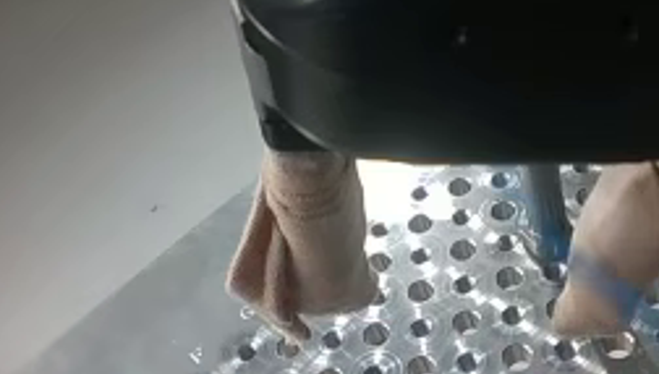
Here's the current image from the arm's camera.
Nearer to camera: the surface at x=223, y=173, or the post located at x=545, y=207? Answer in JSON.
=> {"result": "post located at x=545, y=207"}
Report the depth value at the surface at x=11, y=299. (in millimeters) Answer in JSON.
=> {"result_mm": 1366}
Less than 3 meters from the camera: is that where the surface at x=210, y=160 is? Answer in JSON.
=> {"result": true}
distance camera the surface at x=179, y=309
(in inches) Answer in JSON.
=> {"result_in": 10.8}
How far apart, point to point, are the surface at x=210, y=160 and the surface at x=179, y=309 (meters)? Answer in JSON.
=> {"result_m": 1.182}
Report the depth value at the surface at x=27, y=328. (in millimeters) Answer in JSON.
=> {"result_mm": 1309}
